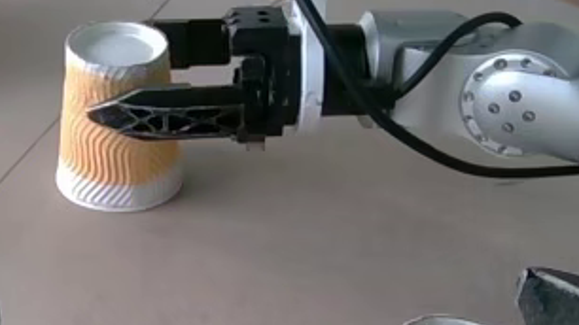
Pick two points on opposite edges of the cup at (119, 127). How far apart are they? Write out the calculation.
Physical span ≈ 9.4 cm
Endpoints: (119, 23), (119, 210)
Span in the image = 210 - 23 = 187 px
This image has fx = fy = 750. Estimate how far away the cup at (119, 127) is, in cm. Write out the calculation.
Depth = focal length * physical span / span in the image = 750 * 9.4 / 187 = 37.7 cm
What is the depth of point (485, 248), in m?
0.39
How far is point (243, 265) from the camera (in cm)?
37.5
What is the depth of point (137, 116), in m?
0.35
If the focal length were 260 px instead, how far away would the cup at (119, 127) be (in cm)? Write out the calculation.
Depth = focal length * physical span / span in the image = 260 * 9.4 / 187 = 13.1 cm
